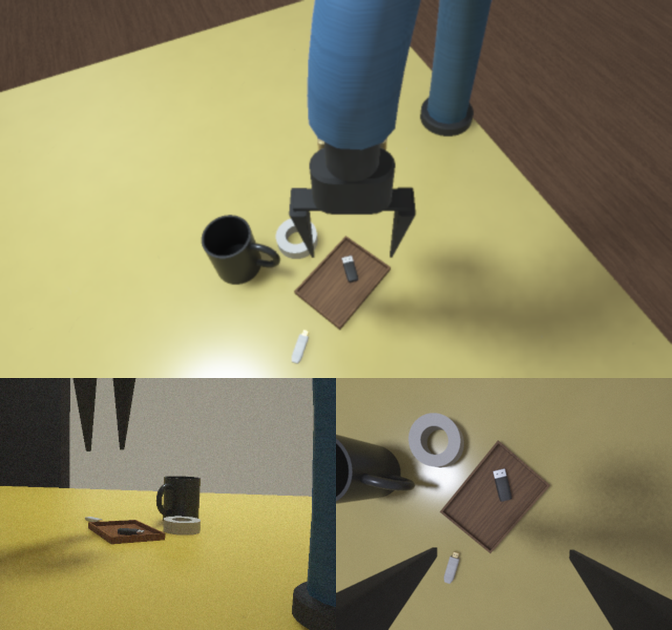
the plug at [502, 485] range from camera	244 mm.
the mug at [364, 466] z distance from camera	193 mm.
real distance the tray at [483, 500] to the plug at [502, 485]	32 mm.
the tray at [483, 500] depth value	255 mm.
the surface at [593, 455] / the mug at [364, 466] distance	247 mm.
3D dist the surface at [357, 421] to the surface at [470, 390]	144 mm.
